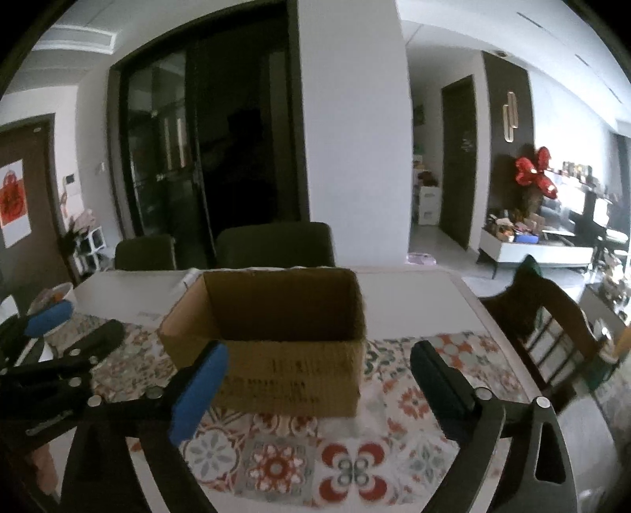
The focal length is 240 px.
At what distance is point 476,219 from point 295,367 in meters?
2.730

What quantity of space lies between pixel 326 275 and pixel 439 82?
3696mm

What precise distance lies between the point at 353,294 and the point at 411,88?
420.5cm

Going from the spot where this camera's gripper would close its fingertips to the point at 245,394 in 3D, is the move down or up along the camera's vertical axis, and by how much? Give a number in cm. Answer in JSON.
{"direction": "down", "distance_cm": 11.3}

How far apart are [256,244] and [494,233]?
7.140 ft

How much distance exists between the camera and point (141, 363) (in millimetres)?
359

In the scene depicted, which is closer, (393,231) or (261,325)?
(261,325)

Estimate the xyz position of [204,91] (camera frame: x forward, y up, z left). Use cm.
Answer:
(114.7, 119.0, 76.1)

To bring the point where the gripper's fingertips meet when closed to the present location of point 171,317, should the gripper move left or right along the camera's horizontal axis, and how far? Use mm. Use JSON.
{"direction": "left", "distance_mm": 183}

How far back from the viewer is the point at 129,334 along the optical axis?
17.06 inches

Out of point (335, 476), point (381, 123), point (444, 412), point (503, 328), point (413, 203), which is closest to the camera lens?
point (444, 412)

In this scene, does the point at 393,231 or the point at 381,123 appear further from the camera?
the point at 393,231

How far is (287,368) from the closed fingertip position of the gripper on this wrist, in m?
0.120

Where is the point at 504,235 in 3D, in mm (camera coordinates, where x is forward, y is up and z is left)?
(1695, 320, -1658)

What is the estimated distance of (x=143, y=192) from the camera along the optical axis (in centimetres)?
146.7

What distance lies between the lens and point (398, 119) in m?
1.107

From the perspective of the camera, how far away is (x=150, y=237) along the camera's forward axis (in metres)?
0.747

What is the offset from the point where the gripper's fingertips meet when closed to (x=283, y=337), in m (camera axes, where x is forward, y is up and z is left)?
(0.272, -0.076, 0.063)

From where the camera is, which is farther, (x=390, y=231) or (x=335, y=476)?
(x=390, y=231)

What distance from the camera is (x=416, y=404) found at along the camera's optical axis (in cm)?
28.8

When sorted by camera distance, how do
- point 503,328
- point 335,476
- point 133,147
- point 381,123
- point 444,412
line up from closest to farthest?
point 444,412
point 335,476
point 503,328
point 381,123
point 133,147

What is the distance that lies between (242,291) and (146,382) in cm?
26.0

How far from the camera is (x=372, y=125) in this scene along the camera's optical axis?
113.7 centimetres

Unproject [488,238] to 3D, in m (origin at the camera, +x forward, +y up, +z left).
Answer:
(1.944, 0.326, -1.642)

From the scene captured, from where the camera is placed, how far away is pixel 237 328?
1.299 feet

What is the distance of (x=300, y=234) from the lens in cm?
71.3

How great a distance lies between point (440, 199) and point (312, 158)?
2638 mm
